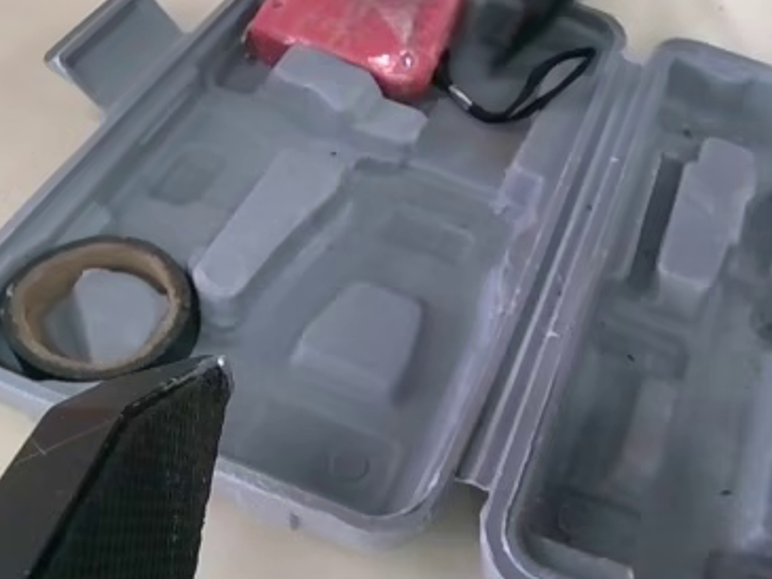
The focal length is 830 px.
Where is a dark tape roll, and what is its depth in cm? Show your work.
Location: (45, 279)
Opposite edges: (2, 332), (191, 284)
Size in the image = √((191 - 2)² + (332 - 284)²) = 195 px
Actual size ≈ 4.3 cm
Depth = focal length × actual size / size in the image = 830 × 4.3 / 195 = 18.3 cm
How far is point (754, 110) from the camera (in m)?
0.27
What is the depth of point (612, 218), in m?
0.23
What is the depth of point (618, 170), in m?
0.24
